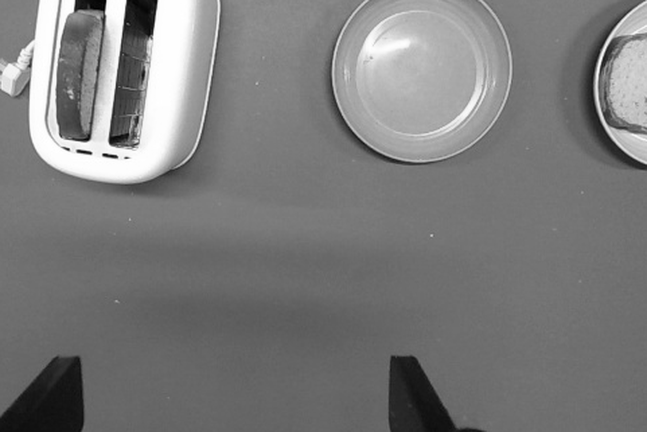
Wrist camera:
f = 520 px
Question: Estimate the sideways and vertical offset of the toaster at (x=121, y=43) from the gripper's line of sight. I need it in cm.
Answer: left: 11.5, then up: 14.3

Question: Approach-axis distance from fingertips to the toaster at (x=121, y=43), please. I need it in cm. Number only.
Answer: 28.5

